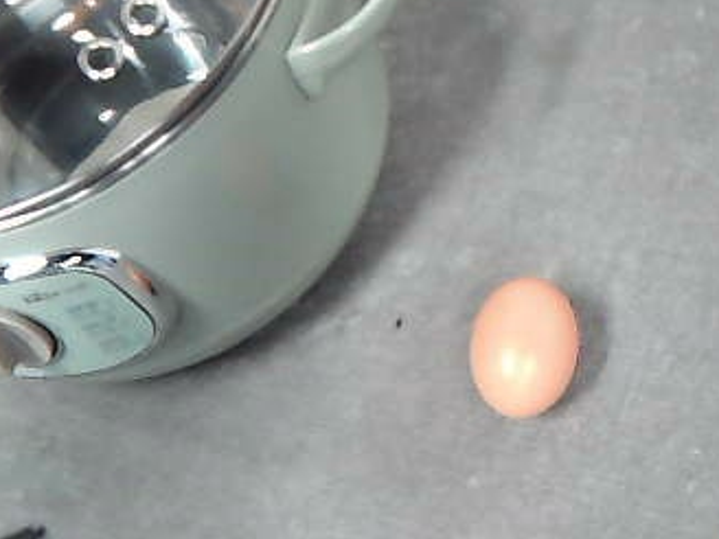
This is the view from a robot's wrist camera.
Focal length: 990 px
Does a 2.3 centimeters opening suffice to grasp the egg across its width? Answer yes or no.

No

